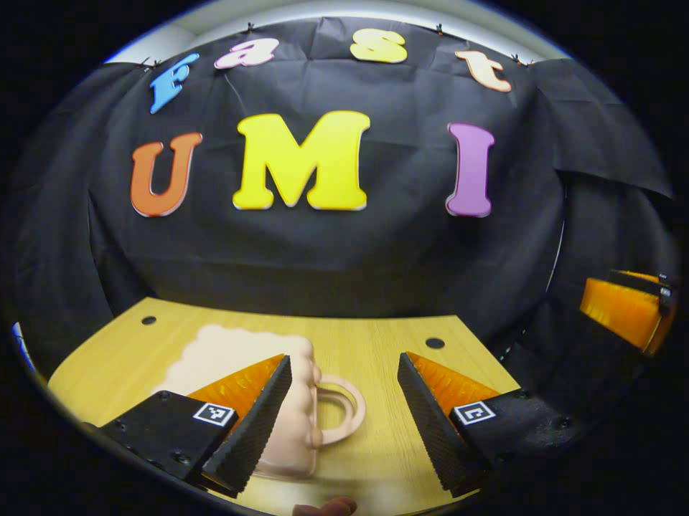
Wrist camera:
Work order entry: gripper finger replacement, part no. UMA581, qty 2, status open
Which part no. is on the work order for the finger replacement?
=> The part number on the work order is UMA581.
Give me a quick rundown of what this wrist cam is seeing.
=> A fisheye view shows two black and orange gripper fingers with small square markers, reaching over a light wood tabletop. A pale pink object with scalloped edges and a loop handle sits between and behind them. Behind the table is a black curtain with colorful letters spelling "Fast UMI".
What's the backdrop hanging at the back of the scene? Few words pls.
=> A black cloth curtain
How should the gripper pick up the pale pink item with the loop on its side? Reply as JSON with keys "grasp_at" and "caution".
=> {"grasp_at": "the loop handle on its right side", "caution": "close gently and lift slowly, since the material is unknown"}
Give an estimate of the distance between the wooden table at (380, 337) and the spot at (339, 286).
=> 18.6 cm.
